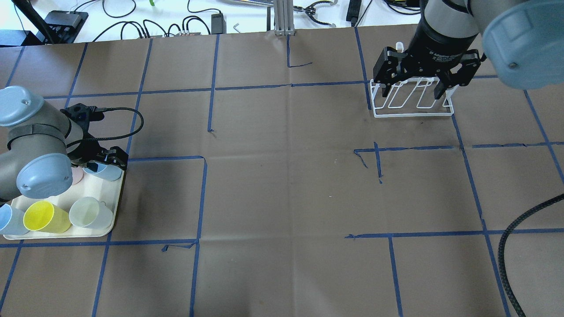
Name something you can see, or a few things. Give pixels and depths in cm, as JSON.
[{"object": "black braided cable", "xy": [502, 248], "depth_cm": 32.6}, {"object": "yellow plastic cup", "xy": [41, 215], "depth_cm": 80.1}, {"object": "aluminium frame post", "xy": [283, 24], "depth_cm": 102.9}, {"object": "white wire cup rack", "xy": [412, 97], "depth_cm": 93.5}]
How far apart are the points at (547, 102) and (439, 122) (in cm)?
32.8
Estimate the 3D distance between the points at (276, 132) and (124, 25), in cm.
80.9
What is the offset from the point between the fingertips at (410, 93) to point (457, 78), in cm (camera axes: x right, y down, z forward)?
5.5, -1.2, -5.5
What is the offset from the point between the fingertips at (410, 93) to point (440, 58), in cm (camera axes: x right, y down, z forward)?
-1.6, -1.8, -14.0
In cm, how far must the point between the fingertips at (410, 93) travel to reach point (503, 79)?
29.4
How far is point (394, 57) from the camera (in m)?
0.471
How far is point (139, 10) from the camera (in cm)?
128.2
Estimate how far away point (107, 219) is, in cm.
79.4
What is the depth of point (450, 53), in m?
0.409
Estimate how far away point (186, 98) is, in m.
0.988
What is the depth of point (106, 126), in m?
0.958
